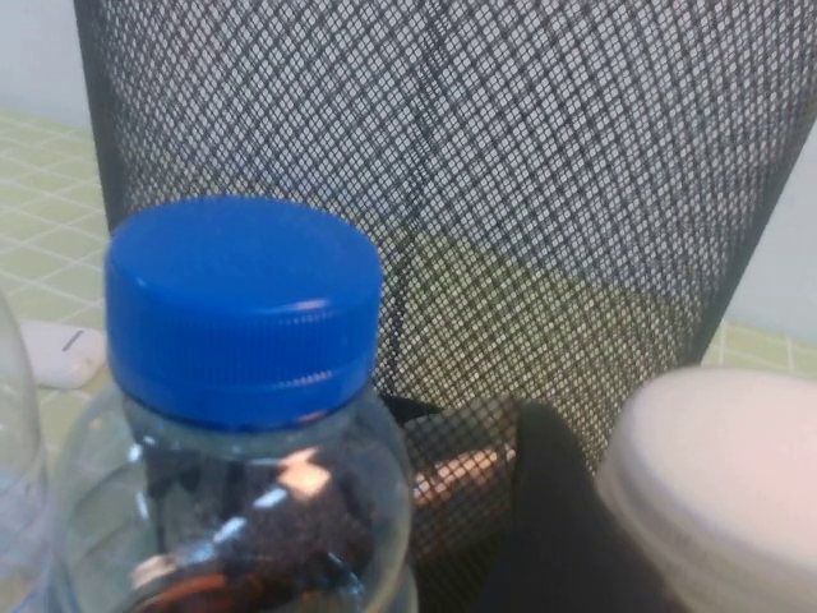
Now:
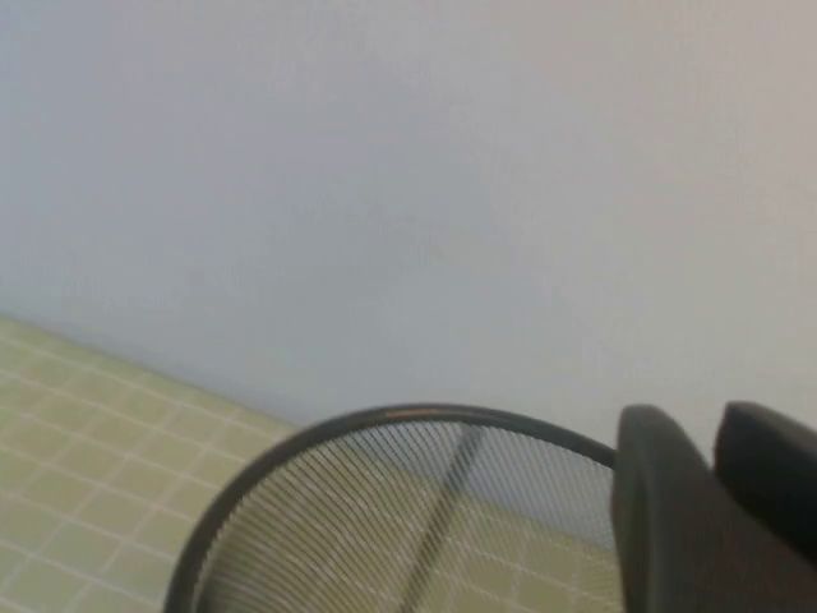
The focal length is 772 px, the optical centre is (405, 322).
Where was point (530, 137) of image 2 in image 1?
out of view
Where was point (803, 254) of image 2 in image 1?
out of view
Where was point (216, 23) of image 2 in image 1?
out of view
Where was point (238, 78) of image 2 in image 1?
out of view
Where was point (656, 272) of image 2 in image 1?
out of view
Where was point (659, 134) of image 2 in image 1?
out of view
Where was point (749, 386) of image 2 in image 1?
out of view
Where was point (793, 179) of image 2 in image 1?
out of view
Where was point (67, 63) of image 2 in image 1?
out of view
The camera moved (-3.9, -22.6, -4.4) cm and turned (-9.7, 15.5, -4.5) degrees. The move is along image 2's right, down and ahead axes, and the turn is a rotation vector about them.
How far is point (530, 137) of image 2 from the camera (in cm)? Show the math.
In image 1: out of view, so can't triangulate
Estimated depth: about 48.6 cm
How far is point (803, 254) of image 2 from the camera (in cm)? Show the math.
In image 1: out of view, so can't triangulate
Estimated depth: about 46.4 cm
